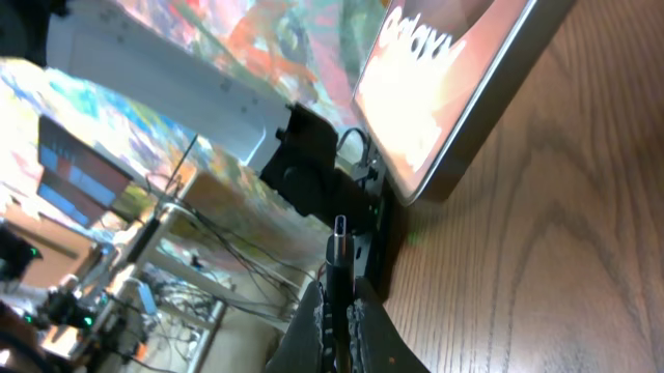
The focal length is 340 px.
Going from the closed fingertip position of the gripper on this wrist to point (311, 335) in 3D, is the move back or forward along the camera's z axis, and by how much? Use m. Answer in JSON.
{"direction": "back", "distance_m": 0.024}

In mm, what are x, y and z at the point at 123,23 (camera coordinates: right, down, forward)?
(-168, -132, 273)

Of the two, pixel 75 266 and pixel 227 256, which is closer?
pixel 227 256

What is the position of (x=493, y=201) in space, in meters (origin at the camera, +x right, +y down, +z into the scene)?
(0.155, 0.016, 0.317)

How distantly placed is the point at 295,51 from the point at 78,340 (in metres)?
1.169

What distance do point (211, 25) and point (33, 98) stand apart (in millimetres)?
1146

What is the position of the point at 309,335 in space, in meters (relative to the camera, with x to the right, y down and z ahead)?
(-0.004, 0.032, 0.071)

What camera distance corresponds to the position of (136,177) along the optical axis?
1465mm

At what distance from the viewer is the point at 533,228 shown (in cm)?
27.3

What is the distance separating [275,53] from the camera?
3.146 ft

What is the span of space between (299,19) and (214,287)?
1206 millimetres

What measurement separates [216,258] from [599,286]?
2.437 metres

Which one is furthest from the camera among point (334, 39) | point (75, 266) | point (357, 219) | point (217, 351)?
point (75, 266)

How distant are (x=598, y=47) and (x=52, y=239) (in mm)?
4413

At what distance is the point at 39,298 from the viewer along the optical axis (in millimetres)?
1042

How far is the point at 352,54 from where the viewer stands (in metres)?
0.896

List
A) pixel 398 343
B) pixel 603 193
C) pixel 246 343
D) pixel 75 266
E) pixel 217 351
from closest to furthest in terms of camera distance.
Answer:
pixel 398 343 → pixel 603 193 → pixel 246 343 → pixel 217 351 → pixel 75 266

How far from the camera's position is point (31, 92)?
1462 millimetres

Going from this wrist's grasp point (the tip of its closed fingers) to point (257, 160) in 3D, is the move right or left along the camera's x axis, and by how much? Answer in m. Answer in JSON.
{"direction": "left", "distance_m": 0.066}

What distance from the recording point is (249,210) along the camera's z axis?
162.5 cm

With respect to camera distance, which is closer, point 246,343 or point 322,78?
point 322,78

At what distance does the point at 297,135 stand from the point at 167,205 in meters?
1.302

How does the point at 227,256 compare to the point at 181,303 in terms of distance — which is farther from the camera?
the point at 181,303

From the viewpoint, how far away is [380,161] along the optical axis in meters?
0.444

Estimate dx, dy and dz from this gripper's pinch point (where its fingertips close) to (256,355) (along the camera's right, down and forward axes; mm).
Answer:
(-448, 1032, 1988)

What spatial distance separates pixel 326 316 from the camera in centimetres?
8.2

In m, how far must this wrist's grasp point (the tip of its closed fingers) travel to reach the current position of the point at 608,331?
0.208
